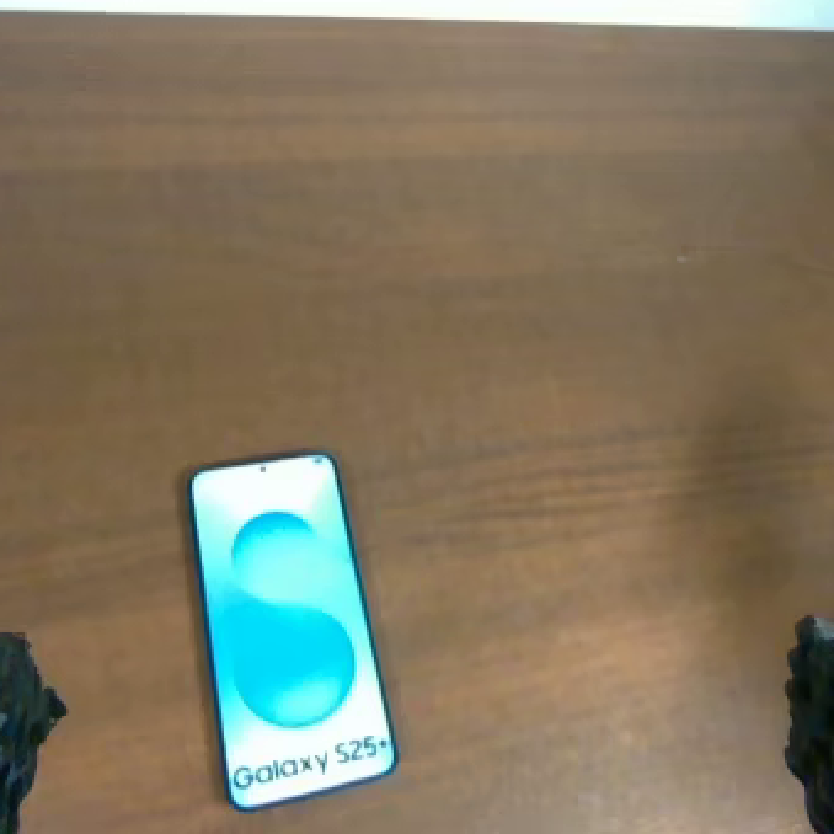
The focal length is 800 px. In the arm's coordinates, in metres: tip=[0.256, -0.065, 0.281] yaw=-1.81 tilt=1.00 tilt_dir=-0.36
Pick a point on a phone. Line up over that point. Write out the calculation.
Phone: pixel (289, 626)
Spot straight below the gripper: (280, 810)
Error right in the picture ≈ -0.004 m
Error up in the picture ≈ 0.076 m
Picture right, in the arm's axes = (cos(yaw), sin(yaw)) = (cos(-1.81), sin(-1.81)) = (-0.237, -0.972)
Picture up, in the arm's axes = (-sin(yaw), cos(yaw)) = (0.972, -0.237)
Move = error right · picture right + error up · picture up = -0.004 · (-0.237, -0.972) + 0.076 · (0.972, -0.237) = (0.075, -0.014) m
Target = tip + move = (0.256, -0.065) + (0.075, -0.014) = (0.331, -0.079) m
Length of the move = √(0.075² + (-0.014)²) = 0.076 m
Already lined up (within 0.02 m)? 0.076 ≥ 0.02, so no
